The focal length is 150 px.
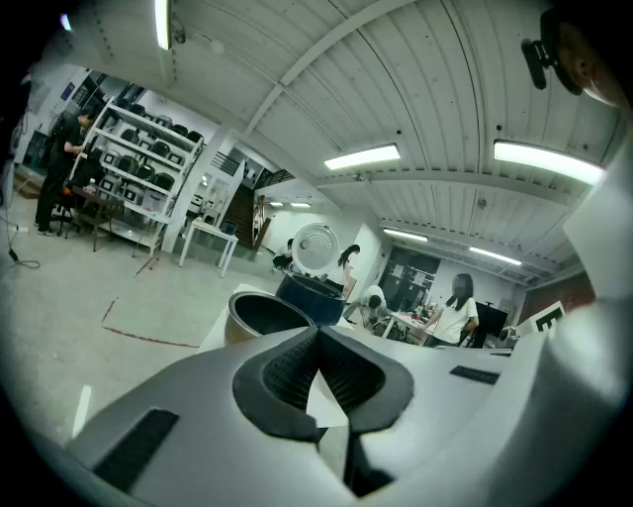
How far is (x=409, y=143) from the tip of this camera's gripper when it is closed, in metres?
2.36

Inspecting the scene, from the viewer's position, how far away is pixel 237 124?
2178mm

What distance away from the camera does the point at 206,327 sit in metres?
1.15

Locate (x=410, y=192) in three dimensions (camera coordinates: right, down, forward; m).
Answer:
(1.756, -1.137, 2.449)

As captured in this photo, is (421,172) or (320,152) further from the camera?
(320,152)

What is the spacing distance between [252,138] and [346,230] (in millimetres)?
3193

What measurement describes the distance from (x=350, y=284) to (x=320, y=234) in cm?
349.4

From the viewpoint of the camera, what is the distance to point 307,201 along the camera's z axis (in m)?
5.07

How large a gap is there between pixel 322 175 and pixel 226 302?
3286 mm

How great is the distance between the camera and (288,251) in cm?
363.7

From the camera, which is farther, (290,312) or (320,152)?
(320,152)

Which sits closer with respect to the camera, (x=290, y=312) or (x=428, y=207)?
(x=290, y=312)

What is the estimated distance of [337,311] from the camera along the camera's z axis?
53.6cm

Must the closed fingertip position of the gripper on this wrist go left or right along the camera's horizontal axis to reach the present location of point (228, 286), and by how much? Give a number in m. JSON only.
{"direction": "left", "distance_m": 1.455}

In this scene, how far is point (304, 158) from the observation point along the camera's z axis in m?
2.98

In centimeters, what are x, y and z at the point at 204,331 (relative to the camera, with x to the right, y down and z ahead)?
(-104.4, 72.2, 108.4)

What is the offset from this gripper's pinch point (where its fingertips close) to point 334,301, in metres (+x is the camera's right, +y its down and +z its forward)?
(0.052, 0.120, 0.403)

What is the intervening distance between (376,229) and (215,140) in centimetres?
446.5

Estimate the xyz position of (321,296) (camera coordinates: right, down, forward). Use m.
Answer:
(0.014, 0.149, 0.493)

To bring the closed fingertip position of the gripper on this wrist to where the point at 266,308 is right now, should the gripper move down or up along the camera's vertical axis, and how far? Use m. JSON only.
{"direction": "down", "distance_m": 0.124}

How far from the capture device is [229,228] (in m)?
2.32

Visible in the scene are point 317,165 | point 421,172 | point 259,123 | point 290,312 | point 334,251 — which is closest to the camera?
point 290,312

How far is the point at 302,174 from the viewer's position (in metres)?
3.38

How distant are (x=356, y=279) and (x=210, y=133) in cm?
501.1

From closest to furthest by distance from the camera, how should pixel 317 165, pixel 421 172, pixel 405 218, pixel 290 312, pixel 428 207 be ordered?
1. pixel 290 312
2. pixel 421 172
3. pixel 428 207
4. pixel 317 165
5. pixel 405 218

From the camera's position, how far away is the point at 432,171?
1705 mm

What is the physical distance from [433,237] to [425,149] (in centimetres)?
248.6
